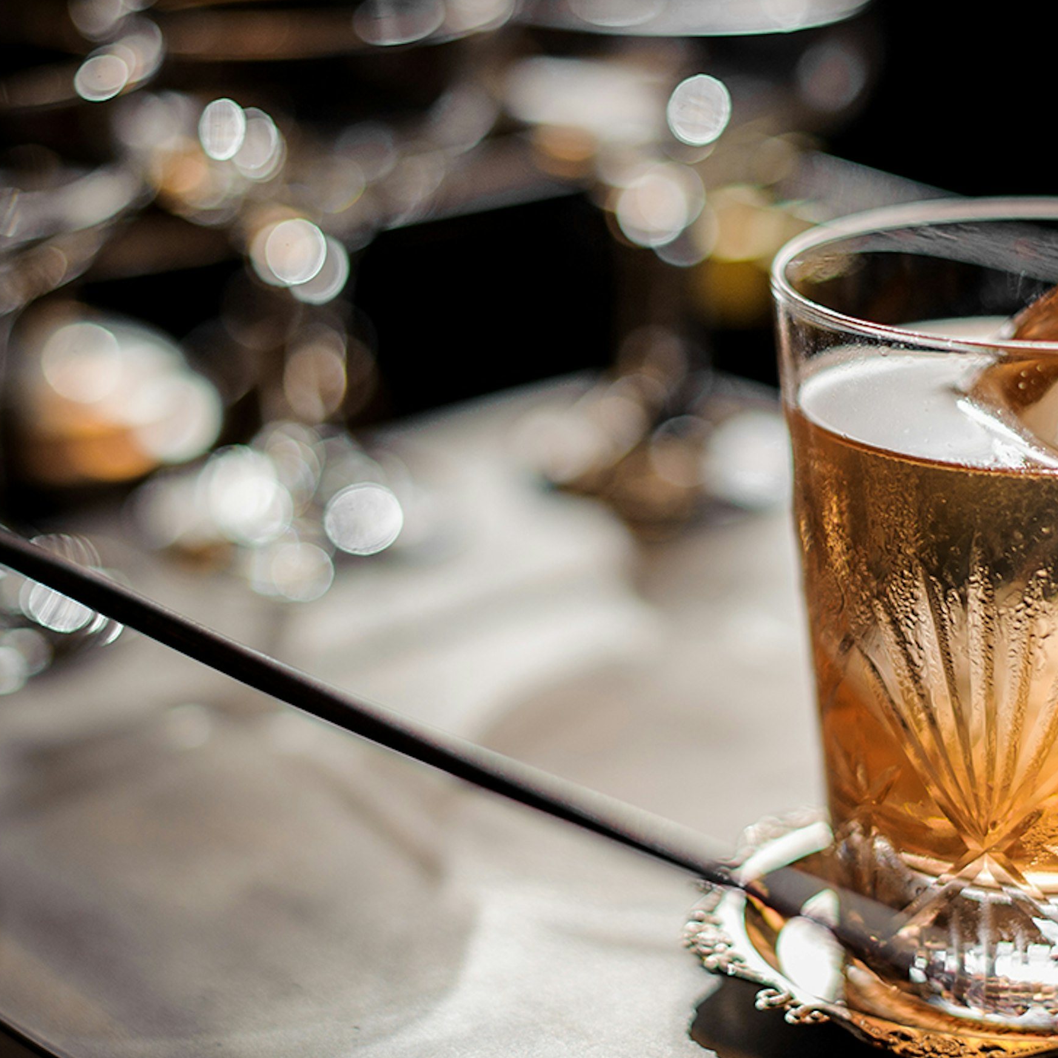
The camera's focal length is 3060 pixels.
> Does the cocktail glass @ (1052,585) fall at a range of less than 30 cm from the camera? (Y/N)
N.
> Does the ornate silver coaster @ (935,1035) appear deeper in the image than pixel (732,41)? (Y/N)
N.
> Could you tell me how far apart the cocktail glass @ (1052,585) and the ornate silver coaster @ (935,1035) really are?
68 mm.
